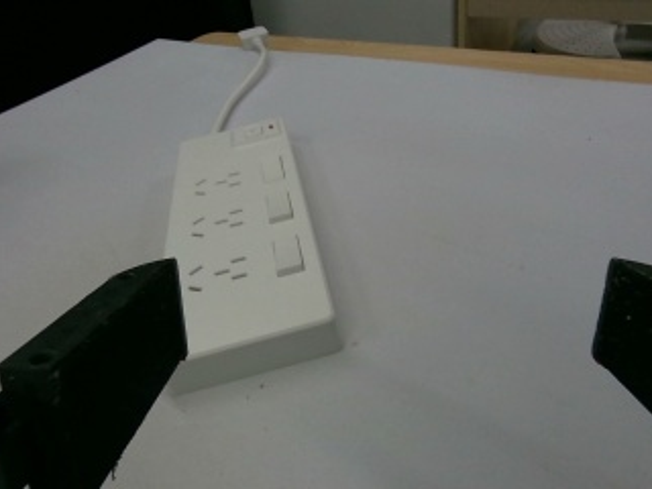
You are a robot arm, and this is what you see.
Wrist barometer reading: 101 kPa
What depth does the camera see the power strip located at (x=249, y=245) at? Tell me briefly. Estimated at 24.6 centimeters.
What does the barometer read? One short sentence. The barometer reads 101 kPa.
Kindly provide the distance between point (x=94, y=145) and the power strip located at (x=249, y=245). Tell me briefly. Close to 28.4 centimeters.
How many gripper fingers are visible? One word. Two
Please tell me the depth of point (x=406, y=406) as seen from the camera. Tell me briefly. It's 18.5 centimeters away.
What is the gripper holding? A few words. Nothing, it's empty
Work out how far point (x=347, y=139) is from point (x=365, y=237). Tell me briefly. approx 12.3 centimeters
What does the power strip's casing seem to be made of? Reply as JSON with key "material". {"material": "plastic"}
